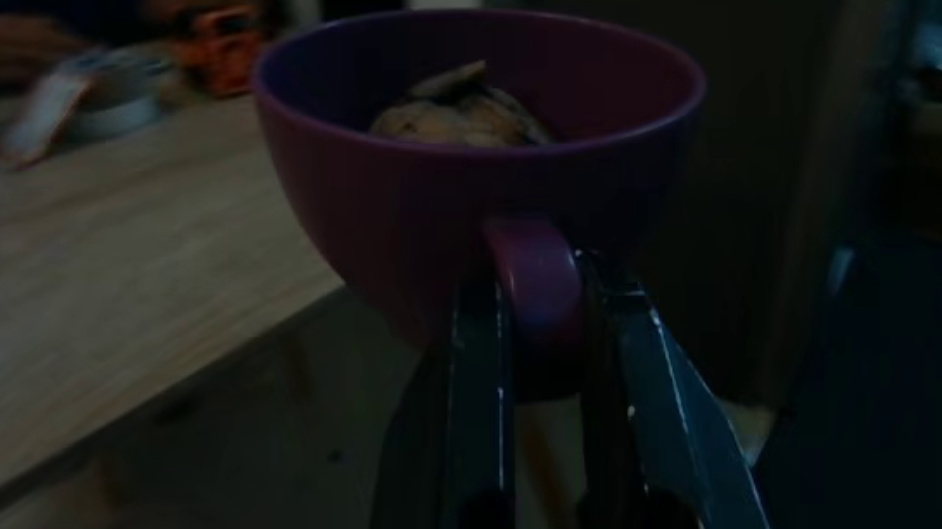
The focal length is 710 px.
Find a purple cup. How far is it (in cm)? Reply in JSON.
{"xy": [407, 216], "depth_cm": 11.1}
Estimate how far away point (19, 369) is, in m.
0.394
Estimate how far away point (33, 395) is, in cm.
37.6
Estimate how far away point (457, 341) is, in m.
0.082
